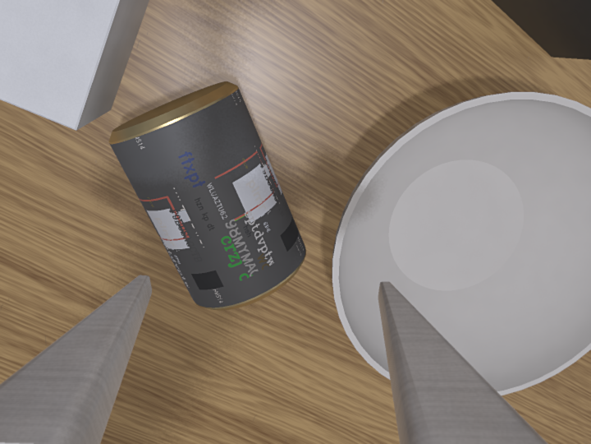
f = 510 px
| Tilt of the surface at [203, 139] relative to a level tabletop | 20° |
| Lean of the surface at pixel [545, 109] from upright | 25° |
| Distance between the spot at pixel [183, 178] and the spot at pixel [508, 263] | 9 inches |
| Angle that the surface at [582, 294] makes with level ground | 58° |
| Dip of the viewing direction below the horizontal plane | 69° |
